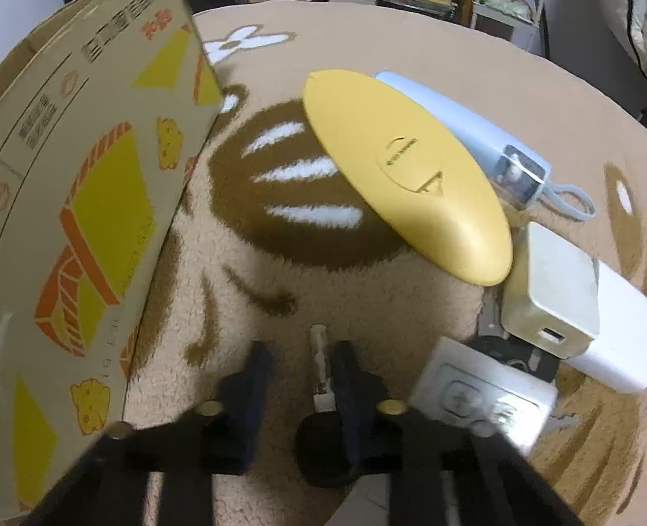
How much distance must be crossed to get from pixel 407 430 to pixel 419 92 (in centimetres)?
15.5

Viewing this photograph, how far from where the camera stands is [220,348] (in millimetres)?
122

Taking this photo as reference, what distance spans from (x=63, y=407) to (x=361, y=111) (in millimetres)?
190

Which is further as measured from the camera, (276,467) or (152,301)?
(152,301)

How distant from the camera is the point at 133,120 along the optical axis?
9.8cm

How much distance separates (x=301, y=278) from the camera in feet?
0.428

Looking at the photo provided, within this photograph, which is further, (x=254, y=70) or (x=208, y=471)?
(x=254, y=70)

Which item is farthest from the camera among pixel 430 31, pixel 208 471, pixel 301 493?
pixel 430 31

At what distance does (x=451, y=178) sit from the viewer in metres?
0.122

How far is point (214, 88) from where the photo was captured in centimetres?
15.6

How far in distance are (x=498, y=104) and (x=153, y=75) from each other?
0.691ft

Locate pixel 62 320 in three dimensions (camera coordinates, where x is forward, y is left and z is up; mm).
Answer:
(77, 93, -20)

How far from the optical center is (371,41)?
7.82 inches

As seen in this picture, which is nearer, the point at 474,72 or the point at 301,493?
the point at 301,493

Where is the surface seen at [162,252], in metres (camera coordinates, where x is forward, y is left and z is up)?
(0.140, 0.082, 0.006)

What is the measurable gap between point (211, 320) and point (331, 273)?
57mm

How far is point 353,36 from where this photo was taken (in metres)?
0.203

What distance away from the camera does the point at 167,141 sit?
12.6cm

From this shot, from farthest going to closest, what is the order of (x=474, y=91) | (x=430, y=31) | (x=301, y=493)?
1. (x=430, y=31)
2. (x=474, y=91)
3. (x=301, y=493)

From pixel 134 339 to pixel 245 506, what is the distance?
0.308 feet

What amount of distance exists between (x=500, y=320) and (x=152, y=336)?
161mm

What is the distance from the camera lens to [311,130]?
0.158 meters

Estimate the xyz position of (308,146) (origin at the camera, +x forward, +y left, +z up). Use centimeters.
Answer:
(15.4, 0.7, 6.2)
